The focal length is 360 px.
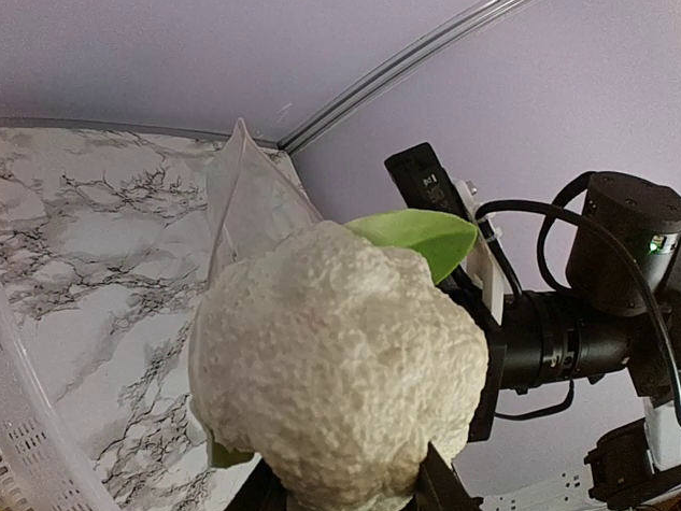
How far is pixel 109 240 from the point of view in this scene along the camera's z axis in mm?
340

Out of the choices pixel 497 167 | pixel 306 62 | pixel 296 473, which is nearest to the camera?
pixel 296 473

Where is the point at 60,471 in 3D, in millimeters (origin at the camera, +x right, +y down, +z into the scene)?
(-170, 128, 146)

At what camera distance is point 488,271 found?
0.16 meters

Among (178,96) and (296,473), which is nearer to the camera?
(296,473)

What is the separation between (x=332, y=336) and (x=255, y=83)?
543mm

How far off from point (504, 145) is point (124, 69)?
58.4 centimetres

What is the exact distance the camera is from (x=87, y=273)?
305mm

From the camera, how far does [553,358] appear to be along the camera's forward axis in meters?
0.16

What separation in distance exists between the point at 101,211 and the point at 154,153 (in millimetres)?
132

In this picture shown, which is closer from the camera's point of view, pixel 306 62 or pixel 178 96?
pixel 178 96

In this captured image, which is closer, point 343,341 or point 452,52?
point 343,341

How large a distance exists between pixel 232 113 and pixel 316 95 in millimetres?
164

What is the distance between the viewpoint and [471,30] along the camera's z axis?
0.55m

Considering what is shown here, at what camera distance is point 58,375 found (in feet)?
0.79

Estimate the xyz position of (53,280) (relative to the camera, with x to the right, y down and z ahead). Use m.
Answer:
(-0.274, 0.022, 0.271)

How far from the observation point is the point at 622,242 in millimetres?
132

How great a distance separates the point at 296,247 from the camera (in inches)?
3.31

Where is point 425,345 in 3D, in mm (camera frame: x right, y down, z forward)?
(18, 19, 73)

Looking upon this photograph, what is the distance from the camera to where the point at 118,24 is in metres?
0.28

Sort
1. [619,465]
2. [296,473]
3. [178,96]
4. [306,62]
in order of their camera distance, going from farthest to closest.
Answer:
1. [306,62]
2. [178,96]
3. [619,465]
4. [296,473]

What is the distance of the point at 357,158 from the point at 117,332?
1.770 ft

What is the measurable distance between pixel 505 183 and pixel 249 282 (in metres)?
0.59
